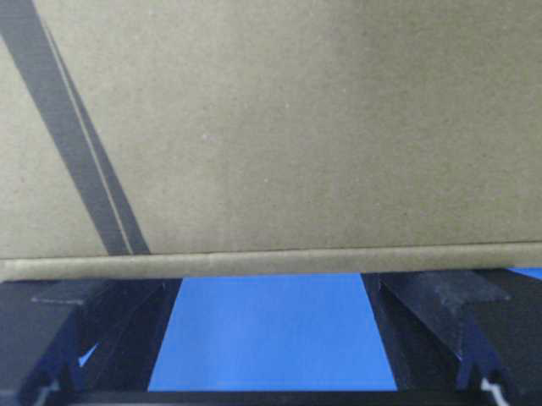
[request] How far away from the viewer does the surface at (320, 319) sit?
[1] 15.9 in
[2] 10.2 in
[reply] 2
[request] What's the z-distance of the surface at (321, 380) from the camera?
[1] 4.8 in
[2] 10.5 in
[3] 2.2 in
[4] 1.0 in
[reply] 2
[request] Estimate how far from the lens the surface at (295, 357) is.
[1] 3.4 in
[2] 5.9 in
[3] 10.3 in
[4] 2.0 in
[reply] 3
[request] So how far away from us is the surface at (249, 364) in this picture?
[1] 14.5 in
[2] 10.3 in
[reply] 2
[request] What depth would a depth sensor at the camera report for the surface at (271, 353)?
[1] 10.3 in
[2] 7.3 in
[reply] 1
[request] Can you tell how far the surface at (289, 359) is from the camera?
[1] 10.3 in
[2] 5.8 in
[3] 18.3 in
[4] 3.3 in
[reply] 1
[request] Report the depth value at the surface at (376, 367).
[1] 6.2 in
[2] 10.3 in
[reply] 2
